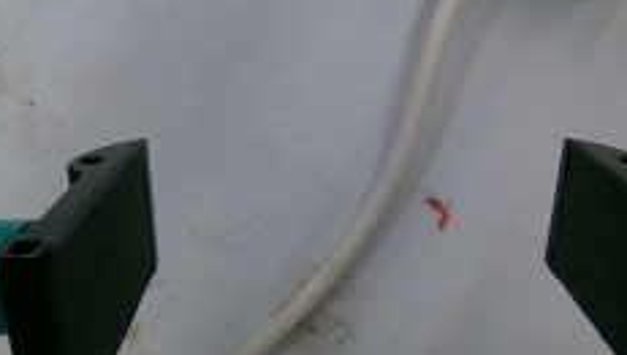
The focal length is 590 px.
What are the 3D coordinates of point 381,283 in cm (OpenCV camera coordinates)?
(2.2, 3.4, 19.2)

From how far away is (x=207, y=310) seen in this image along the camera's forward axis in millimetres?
193

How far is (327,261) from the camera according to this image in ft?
0.62

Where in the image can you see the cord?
(365,239)

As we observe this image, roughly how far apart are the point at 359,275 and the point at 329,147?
0.139 ft

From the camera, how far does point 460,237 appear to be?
0.19 metres

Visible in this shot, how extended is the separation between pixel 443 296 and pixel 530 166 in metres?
0.05

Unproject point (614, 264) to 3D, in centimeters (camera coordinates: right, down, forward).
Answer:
(4.8, 1.4, 9.4)

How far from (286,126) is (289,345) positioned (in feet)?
0.23

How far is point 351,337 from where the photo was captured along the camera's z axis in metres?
0.19

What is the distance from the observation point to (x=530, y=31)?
0.19m

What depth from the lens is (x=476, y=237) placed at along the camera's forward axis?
0.627ft

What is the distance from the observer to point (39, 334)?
0.239 ft

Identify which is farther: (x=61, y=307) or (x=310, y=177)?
(x=310, y=177)

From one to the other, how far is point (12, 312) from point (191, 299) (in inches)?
4.85

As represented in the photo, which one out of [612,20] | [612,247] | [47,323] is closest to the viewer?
[47,323]

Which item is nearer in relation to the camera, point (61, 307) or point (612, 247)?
point (61, 307)

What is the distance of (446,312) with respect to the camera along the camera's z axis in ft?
0.63
